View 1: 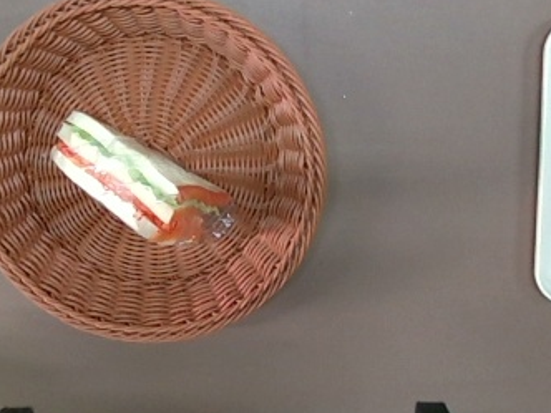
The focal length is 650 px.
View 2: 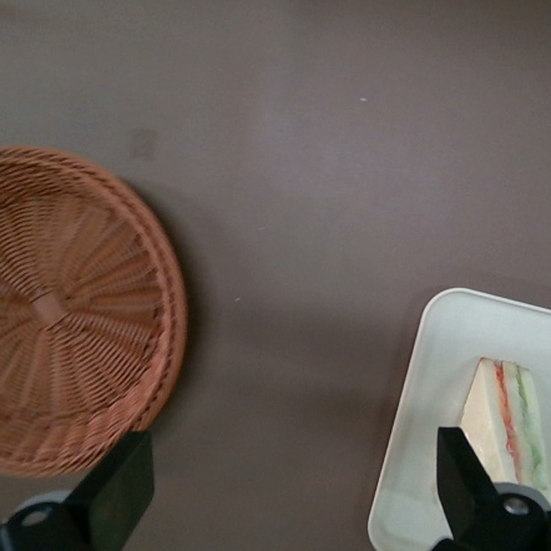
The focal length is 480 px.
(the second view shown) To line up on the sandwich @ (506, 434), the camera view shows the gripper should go down.
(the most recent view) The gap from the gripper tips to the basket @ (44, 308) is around 40.1 centimetres.
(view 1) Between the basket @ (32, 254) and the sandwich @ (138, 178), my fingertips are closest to the sandwich.
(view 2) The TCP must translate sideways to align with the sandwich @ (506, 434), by 15.7 centimetres to the right.
